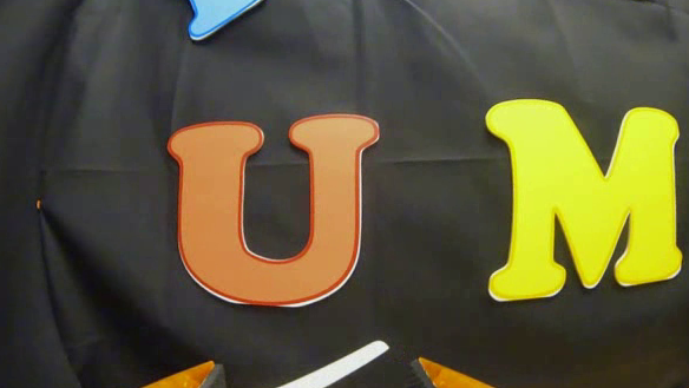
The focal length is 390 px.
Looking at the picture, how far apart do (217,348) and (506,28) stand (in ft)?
2.180

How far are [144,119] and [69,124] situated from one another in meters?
0.148

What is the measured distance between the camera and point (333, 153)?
48.5cm

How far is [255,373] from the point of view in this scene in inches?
18.25

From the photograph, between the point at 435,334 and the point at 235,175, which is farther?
the point at 235,175

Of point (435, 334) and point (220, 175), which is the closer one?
point (435, 334)

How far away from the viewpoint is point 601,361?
0.408 meters

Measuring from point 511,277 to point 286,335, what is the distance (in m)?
0.302

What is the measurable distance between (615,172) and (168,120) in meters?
0.643

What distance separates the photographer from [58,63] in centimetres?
49.9

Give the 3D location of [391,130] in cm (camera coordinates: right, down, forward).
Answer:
(6.0, -9.4, 47.8)

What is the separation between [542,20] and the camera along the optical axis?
0.456 metres

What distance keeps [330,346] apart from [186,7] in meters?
0.670

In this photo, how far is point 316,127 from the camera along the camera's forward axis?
19.41 inches

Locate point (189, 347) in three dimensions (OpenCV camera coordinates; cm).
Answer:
(-22.5, 25.3, 47.5)

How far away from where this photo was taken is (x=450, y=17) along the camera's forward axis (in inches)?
18.86

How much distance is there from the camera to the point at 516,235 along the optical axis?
424 millimetres

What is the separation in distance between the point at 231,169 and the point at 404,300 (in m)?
0.301

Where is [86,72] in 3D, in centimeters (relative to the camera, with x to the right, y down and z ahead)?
(-44.2, -24.8, 51.2)

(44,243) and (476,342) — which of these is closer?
(476,342)

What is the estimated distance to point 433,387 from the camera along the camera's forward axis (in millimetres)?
114
